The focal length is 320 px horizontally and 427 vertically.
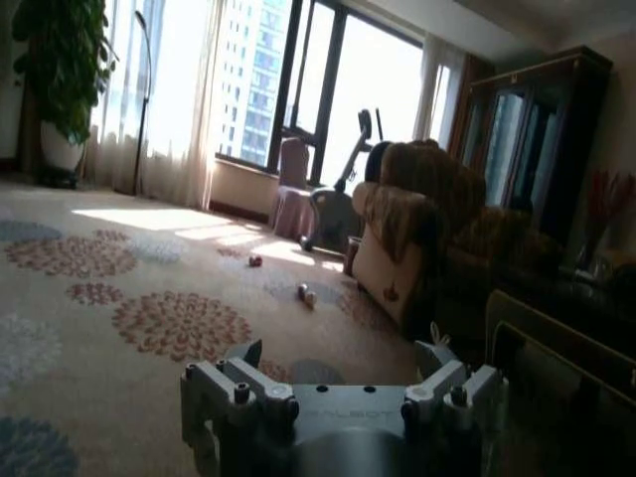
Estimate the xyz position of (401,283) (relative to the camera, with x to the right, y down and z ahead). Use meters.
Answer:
(0.497, 0.191, 2.014)

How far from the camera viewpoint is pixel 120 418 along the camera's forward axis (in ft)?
2.89

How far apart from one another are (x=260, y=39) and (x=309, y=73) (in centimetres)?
67.1

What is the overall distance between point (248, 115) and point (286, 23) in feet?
3.23

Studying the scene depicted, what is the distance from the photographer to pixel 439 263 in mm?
1910

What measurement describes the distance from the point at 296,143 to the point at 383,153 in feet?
5.85

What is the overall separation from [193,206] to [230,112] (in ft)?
3.21

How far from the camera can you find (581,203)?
10.566ft

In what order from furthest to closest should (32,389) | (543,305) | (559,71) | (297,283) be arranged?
(559,71)
(297,283)
(543,305)
(32,389)

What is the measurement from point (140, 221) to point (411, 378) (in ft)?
7.65

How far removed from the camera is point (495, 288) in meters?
1.57

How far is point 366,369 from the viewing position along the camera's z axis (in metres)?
1.51

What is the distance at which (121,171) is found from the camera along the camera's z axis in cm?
357.6

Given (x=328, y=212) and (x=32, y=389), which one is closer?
(x=32, y=389)

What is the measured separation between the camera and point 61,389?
0.92 m

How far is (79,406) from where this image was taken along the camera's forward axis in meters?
0.88

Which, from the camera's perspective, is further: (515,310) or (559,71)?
(559,71)

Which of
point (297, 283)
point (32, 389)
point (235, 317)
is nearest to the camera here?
point (32, 389)

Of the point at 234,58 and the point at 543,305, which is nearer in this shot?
the point at 543,305

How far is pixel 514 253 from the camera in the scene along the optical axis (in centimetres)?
220.6

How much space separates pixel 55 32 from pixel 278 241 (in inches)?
89.41

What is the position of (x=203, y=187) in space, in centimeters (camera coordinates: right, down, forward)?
(-140.9, -49.3, 384.1)

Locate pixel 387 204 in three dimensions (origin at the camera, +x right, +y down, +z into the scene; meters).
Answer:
(0.415, -0.185, 2.071)
